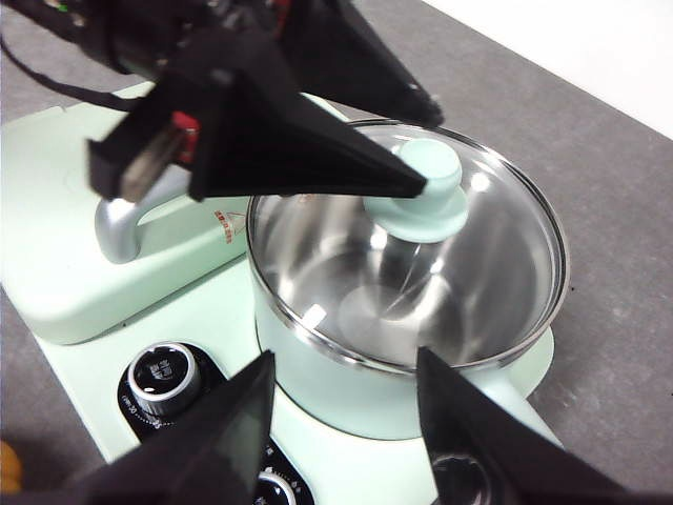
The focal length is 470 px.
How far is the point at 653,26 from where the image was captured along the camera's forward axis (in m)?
0.52

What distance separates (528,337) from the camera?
0.20 m

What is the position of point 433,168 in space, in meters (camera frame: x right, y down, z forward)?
(0.037, -0.034, 0.197)

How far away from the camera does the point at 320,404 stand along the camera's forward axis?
0.24 metres

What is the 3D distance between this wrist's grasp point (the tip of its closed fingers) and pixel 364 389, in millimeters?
89

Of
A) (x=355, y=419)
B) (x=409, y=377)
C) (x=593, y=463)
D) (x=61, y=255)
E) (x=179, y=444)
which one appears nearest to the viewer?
(x=179, y=444)

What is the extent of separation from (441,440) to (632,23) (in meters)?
0.61

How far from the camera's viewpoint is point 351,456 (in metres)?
0.25

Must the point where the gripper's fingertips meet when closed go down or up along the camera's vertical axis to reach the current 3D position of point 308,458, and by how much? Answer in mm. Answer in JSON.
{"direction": "down", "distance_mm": 77}

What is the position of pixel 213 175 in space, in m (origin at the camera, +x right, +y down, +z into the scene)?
(-0.042, -0.025, 0.154)

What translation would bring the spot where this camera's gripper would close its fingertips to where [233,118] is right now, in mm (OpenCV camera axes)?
(-34, -69, 17)

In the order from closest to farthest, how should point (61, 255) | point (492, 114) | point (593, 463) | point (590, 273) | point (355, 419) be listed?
point (355, 419), point (61, 255), point (593, 463), point (590, 273), point (492, 114)

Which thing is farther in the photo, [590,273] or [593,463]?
[590,273]

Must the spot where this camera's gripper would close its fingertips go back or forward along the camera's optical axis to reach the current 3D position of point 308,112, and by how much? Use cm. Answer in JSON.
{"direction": "forward", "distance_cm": 2.8}

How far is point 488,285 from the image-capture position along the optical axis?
0.28 metres

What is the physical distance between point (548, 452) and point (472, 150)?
21.5 centimetres

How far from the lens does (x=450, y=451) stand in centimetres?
9.4

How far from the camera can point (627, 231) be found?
0.45 metres

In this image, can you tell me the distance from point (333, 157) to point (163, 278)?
166 millimetres

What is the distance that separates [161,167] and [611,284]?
0.40m

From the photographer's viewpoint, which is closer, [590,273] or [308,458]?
[308,458]

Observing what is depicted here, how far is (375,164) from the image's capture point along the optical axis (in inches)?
6.42

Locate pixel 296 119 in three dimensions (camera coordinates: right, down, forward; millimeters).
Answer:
(-15, -41, 147)

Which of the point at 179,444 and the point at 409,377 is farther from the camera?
the point at 409,377

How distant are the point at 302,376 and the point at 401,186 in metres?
0.11

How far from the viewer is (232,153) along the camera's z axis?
15.2 cm

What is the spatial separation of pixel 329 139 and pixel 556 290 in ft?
0.43
